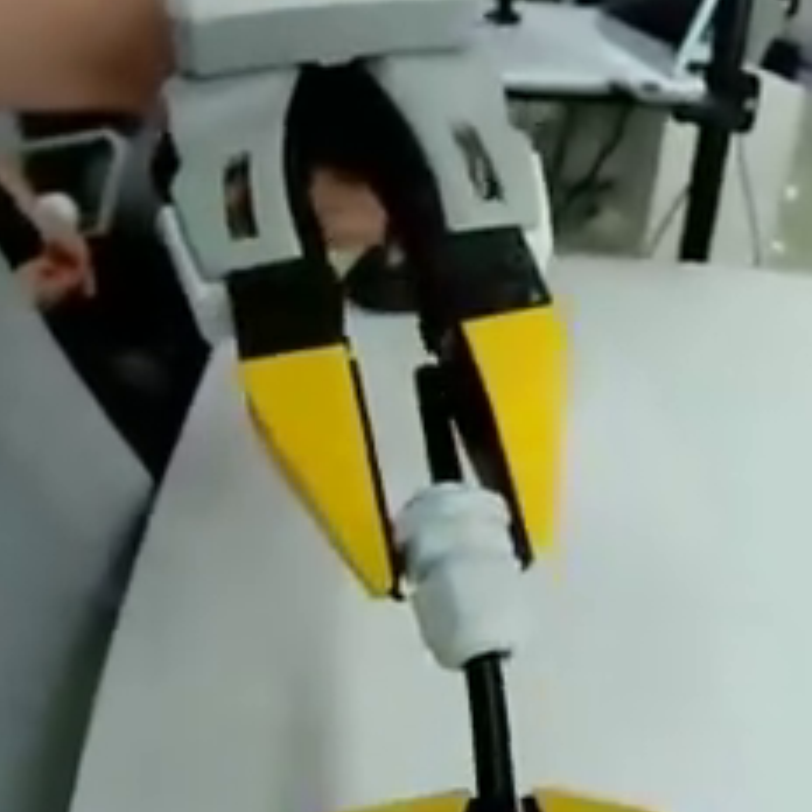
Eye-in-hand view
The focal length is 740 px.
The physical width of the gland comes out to 22 mm.
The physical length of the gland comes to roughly 31 mm.
